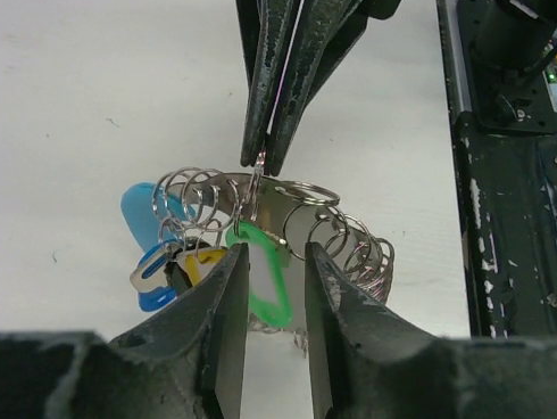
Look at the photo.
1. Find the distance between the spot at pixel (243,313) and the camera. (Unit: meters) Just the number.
0.127
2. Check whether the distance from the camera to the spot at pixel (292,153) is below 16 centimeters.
No.
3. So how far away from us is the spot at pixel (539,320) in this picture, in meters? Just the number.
0.305
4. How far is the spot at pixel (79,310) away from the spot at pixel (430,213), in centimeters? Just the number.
27.3
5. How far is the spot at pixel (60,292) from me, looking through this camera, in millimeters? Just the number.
322
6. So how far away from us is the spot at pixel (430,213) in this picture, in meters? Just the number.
0.353
